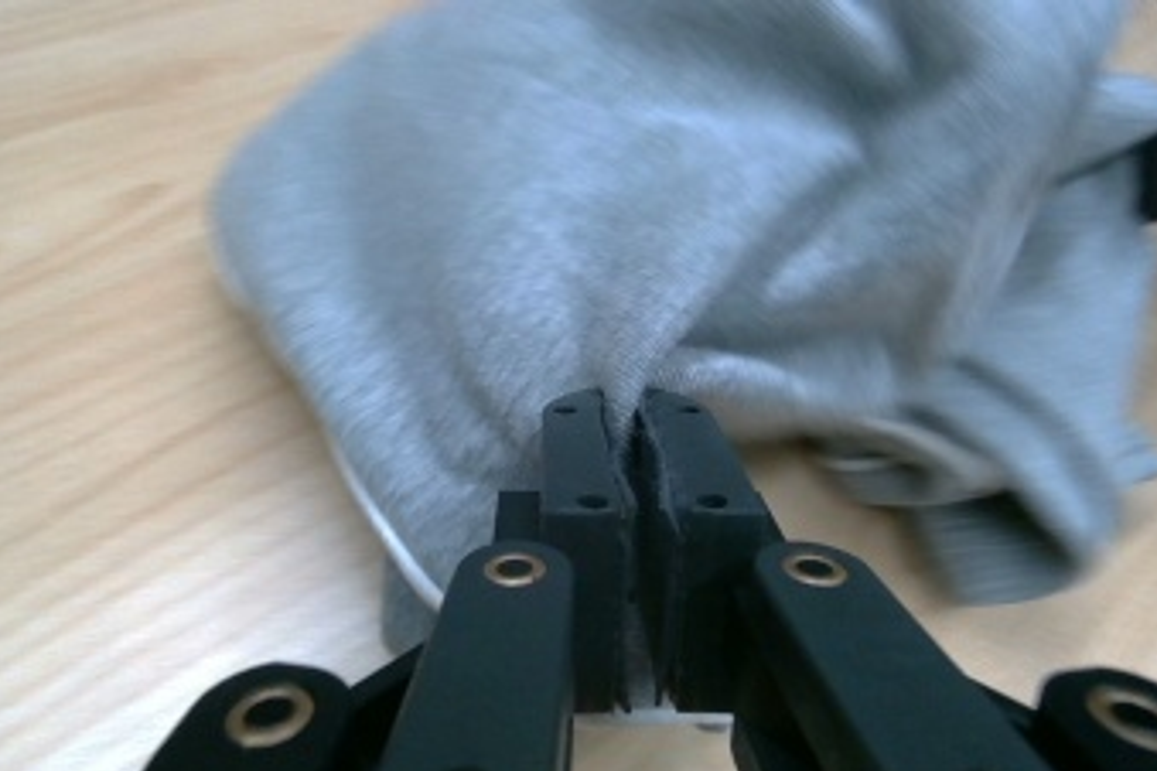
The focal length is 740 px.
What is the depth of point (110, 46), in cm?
28.0
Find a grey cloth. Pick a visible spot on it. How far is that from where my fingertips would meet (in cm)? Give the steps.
Where the fingertips would meet: pixel (613, 452), depth ≈ 11.2 cm
Grey cloth: pixel (643, 240), depth ≈ 13.4 cm
Ahead = object depth - fingertip depth = 13.4 - 11.2 = 2.2 cm
Right of the fingertips ≈ 0.8 cm
Down from the fingertips ≈ -3.7 cm
Distance = √(ahead² + right² + down²) = √(2.2² + 0.8² + (-3.7)²) = 4.4 cm
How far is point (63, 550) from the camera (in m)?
0.154
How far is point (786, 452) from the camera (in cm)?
18.2
